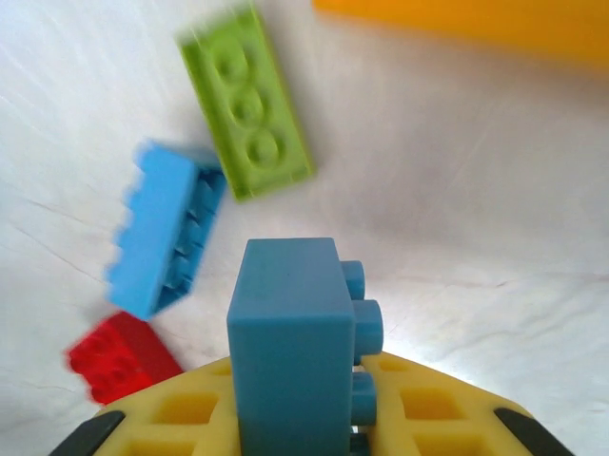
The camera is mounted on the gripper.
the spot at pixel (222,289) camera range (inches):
6.4
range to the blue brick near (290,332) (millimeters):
57
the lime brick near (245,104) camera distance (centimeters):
13.4
